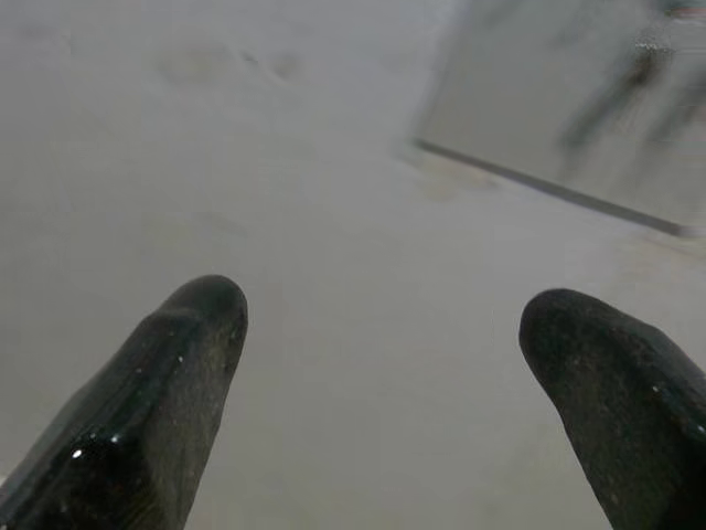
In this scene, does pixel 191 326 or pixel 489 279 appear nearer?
pixel 191 326

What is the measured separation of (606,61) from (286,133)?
0.310 metres

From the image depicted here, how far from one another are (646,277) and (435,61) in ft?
1.045

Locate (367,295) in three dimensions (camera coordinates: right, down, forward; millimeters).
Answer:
(9, 35, 526)

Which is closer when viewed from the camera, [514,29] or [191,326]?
[191,326]

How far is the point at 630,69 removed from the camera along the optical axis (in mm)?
406

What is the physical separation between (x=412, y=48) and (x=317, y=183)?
16.3cm

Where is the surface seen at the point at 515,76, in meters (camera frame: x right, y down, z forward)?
(0.146, -0.178, 0.422)

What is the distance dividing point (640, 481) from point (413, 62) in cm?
42.8

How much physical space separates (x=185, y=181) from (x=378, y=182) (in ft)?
0.706

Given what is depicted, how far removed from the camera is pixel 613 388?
0.238 ft

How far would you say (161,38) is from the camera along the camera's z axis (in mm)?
446

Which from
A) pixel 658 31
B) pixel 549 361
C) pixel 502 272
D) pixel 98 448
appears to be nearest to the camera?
pixel 98 448

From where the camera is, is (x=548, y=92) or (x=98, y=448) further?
(x=548, y=92)

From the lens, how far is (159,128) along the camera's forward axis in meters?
0.480

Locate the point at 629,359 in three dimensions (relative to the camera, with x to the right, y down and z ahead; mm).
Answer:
(42, 15, 70)

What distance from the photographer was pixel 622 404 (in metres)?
0.071

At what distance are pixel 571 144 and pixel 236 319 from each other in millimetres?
434

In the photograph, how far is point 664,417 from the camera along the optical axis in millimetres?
62

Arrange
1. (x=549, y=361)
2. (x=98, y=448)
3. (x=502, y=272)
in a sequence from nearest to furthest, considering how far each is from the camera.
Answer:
(x=98, y=448)
(x=549, y=361)
(x=502, y=272)

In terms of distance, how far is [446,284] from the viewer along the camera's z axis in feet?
1.673

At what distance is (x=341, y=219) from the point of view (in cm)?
49.6

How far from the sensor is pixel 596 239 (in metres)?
0.471
